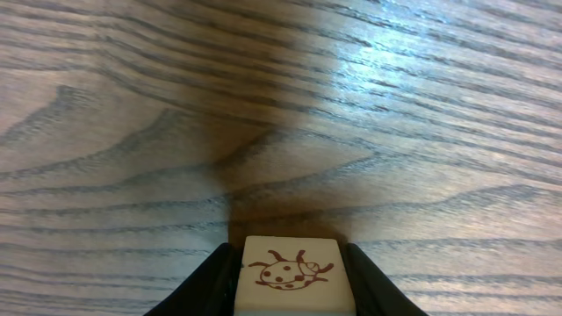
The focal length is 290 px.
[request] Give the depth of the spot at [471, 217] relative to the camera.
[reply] The camera sees the spot at [471, 217] at a depth of 0.095 m.
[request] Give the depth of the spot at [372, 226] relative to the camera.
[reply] The camera sees the spot at [372, 226] at a depth of 0.096 m.
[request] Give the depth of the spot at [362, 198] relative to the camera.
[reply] The camera sees the spot at [362, 198] at a depth of 0.093 m.
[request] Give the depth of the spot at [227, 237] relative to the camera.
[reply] The camera sees the spot at [227, 237] at a depth of 0.098 m.
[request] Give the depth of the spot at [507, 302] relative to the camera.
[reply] The camera sees the spot at [507, 302] at a depth of 0.106 m.
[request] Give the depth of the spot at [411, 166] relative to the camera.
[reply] The camera sees the spot at [411, 166] at a depth of 0.089 m.
